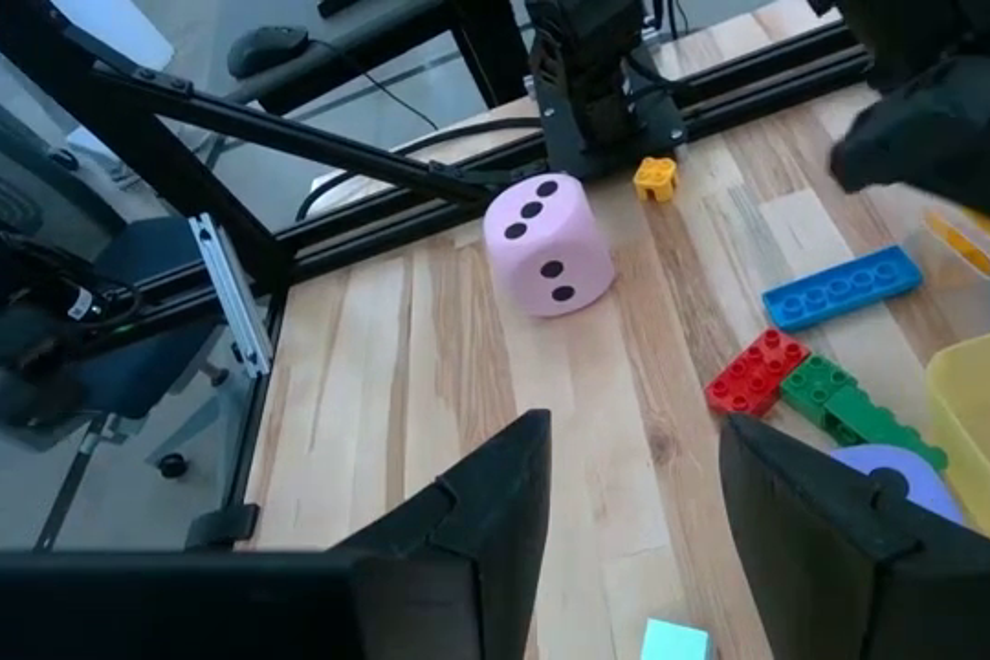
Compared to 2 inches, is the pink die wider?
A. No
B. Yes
B
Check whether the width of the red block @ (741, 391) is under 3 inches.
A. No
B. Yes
B
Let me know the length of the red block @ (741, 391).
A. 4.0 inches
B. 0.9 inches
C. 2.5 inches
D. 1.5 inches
C
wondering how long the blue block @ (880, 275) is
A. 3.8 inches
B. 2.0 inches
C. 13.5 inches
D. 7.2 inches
A
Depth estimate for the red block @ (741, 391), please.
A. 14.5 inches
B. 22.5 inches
A
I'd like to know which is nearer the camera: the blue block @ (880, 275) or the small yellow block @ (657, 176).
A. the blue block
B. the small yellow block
A
